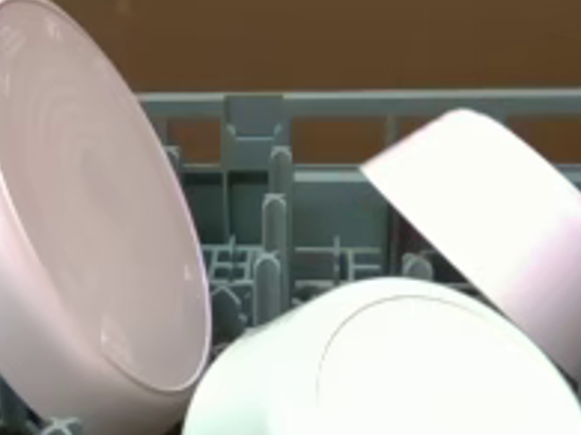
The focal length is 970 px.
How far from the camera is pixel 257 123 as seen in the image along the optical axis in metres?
0.511

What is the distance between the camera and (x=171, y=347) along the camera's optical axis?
1.148ft

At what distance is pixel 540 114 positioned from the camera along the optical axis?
0.505 metres

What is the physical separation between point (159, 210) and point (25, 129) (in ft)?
0.306

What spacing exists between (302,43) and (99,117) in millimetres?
267

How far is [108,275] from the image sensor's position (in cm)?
32.4

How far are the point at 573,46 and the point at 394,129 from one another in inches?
6.52

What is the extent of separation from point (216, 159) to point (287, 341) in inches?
10.48

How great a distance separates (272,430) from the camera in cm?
25.3

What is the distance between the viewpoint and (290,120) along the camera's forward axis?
0.507m

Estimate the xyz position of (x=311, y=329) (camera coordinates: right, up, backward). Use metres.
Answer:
(0.005, -0.031, -0.269)

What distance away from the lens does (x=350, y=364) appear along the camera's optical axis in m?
0.263

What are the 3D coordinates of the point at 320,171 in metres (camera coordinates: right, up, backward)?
(0.013, 0.024, -0.508)

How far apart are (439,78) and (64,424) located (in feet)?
1.356

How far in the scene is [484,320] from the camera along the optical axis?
0.291m

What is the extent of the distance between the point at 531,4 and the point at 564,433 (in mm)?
381

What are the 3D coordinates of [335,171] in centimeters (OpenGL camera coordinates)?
(2.1, 2.4, -50.6)

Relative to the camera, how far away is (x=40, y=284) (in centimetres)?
27.4
